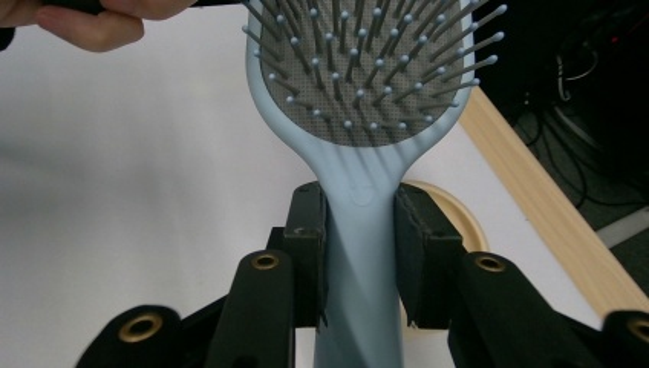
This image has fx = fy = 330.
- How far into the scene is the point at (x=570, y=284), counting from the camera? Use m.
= 0.328
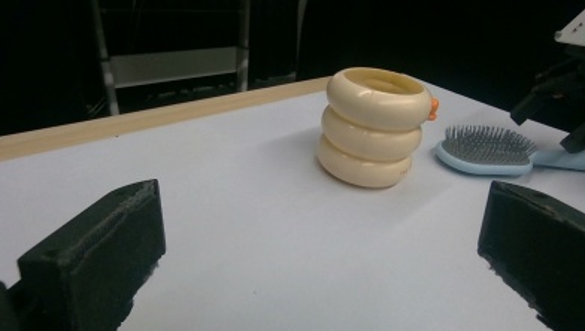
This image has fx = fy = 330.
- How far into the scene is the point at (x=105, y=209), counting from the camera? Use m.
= 0.069
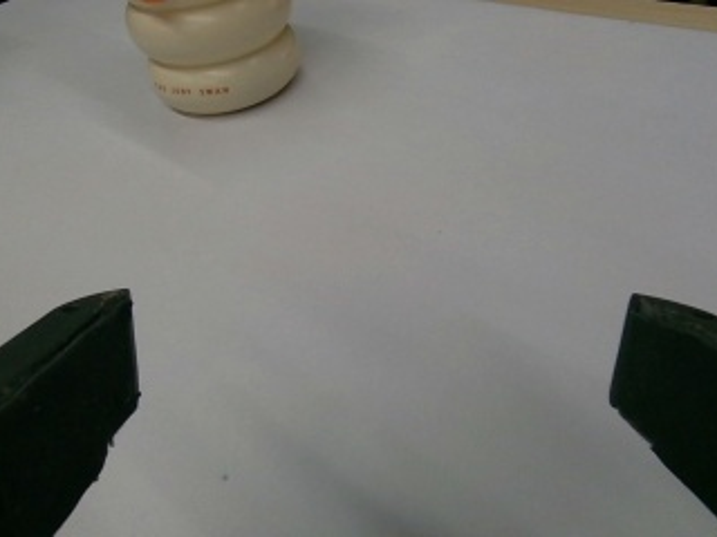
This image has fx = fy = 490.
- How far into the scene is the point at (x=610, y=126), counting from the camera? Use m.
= 0.268
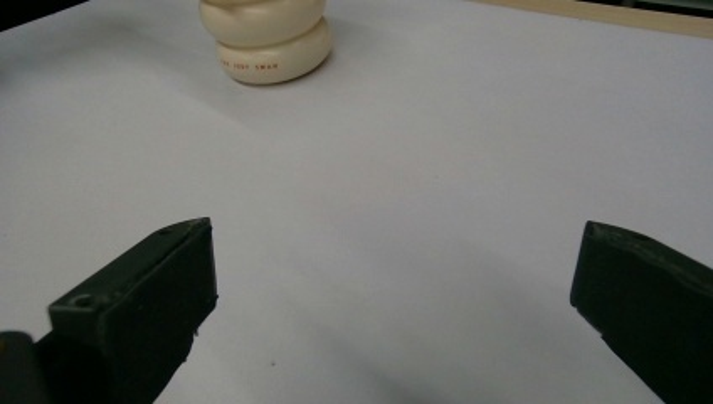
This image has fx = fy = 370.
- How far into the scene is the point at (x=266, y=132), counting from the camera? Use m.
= 0.270
